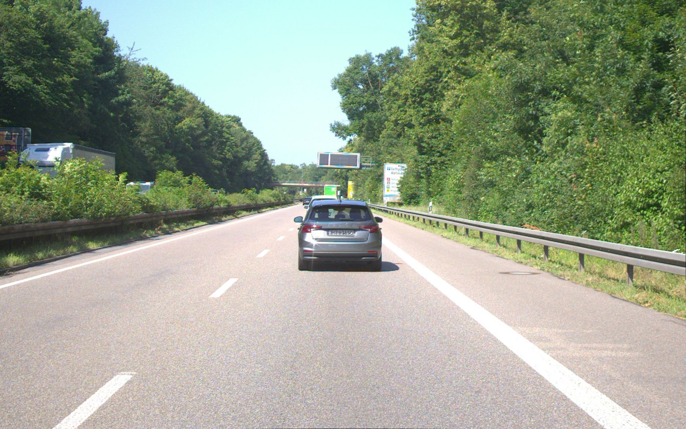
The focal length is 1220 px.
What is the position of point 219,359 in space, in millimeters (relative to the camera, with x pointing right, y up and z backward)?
(-1105, -1358, -11203)

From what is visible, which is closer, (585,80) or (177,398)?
(177,398)

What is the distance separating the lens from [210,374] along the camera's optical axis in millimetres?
10365

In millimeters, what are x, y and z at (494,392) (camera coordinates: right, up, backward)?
(1193, -1406, -9513)

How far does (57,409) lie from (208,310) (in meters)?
7.41

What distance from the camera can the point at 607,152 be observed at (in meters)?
32.7

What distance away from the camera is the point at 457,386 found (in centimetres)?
985

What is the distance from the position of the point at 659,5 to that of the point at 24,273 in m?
22.9

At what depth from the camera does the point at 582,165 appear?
36.4 m

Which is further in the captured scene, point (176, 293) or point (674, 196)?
point (674, 196)

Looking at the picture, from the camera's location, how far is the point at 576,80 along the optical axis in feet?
120

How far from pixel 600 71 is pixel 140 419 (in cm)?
2950

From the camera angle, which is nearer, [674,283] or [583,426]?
[583,426]

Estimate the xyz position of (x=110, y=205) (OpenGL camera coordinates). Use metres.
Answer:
(-6.73, 0.14, -35.82)

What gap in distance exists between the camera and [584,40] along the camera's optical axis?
39583mm

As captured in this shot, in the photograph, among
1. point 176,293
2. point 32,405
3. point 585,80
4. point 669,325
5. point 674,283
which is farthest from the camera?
point 585,80

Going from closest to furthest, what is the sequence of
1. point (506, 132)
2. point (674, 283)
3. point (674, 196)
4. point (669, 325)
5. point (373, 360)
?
point (373, 360) < point (669, 325) < point (674, 283) < point (674, 196) < point (506, 132)

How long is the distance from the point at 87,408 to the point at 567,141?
3131 cm

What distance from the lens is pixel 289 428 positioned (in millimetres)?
7984

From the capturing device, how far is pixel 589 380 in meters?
10.1

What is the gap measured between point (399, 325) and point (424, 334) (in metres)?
1.09

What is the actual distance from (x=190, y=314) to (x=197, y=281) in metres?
5.76

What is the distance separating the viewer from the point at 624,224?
28032 millimetres
